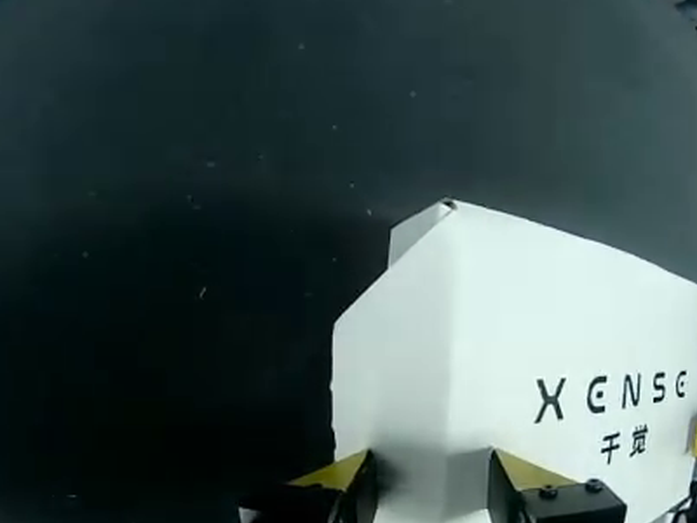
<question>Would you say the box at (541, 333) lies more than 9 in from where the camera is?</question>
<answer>No</answer>
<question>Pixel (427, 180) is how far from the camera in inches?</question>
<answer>Around 5.9 in</answer>
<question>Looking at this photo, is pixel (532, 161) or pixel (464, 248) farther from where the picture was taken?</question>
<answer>Pixel (532, 161)</answer>
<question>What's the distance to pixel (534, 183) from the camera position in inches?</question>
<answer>Around 6.4 in</answer>
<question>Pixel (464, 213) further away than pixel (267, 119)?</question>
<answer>No</answer>
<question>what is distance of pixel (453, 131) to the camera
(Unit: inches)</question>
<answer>Around 6.1 in</answer>
